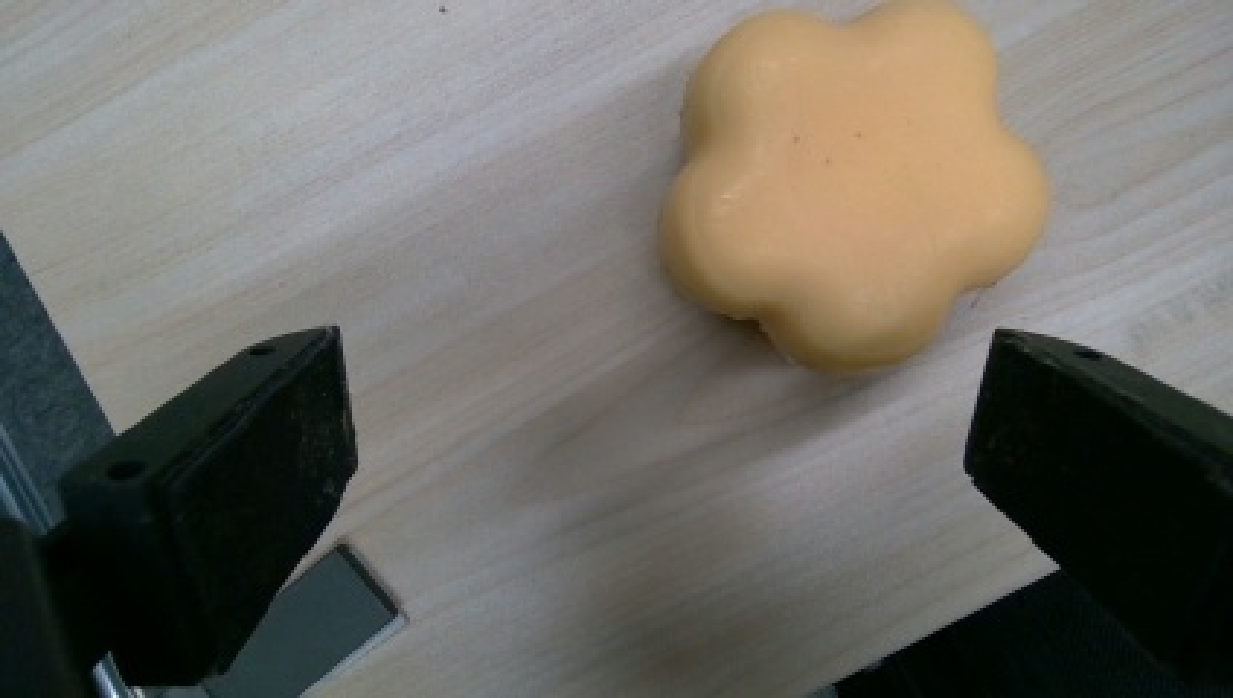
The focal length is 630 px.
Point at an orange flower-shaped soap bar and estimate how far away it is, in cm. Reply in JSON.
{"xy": [853, 210], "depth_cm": 10.0}
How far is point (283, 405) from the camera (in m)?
0.076
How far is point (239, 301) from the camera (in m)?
0.138
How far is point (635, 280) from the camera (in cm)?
13.7
